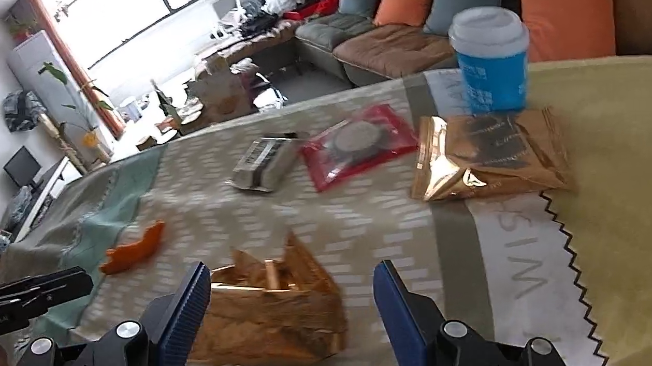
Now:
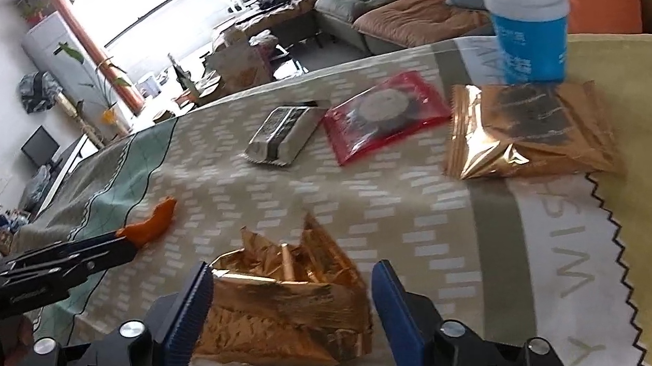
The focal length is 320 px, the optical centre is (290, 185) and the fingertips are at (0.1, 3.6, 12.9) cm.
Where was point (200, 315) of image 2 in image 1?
[197, 314]
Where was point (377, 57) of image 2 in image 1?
[353, 91]
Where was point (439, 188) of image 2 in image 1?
[406, 210]
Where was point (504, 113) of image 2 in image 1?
[467, 141]
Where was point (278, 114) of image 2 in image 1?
[261, 144]
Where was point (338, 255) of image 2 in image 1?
[316, 268]
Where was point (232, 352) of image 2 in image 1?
[223, 356]
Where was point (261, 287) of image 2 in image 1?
[249, 296]
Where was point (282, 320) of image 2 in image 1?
[268, 324]
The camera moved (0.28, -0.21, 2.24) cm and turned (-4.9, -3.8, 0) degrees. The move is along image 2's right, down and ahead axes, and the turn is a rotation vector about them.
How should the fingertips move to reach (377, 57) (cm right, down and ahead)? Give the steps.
Same point in image 1: (353, 91)
Lens distortion: too large to triangulate
Depth by eye ≈ 25.4 cm
Right of the camera ≈ 7.5 cm
Down from the camera ≈ -11.1 cm
Offset = (right, down, depth) − fingertips = (7.5, -11.1, 25.4) − (0.1, 3.6, 12.9) = (7.4, -14.7, 12.5) cm
Between the fingers? no
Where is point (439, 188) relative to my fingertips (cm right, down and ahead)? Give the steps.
Same point in image 1: (406, 210)
Lens distortion: too large to triangulate
Depth by eye ≈ 14.6 cm
Right of the camera ≈ 7.4 cm
Down from the camera ≈ 0.2 cm
Offset = (right, down, depth) − fingertips = (7.4, 0.2, 14.6) − (0.1, 3.6, 12.9) = (7.3, -3.4, 1.7) cm
Between the fingers? no
